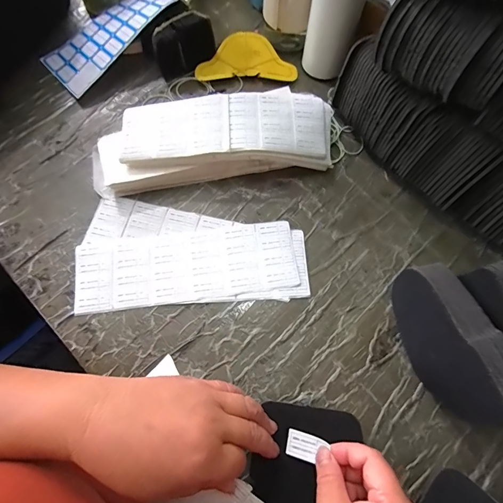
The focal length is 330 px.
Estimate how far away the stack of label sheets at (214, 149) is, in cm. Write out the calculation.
Opposite edges: (98, 155), (330, 124)
Physical size ≈ 29.7 cm
Apparent size = sqrt((330 - 98)^2 + (155 - 124)^2) = 234 px
Distance = focal length * physical size / apparent size = 330 * 29.7 / 234 = 41.9 cm
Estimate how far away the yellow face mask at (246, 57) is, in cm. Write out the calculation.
Opposite edges: (194, 70), (297, 70)
Physical size ≈ 15.3 cm
Apparent size = 297 - 194 = 103 px
Distance = focal length * physical size / apparent size = 330 * 15.3 / 103 = 49.0 cm
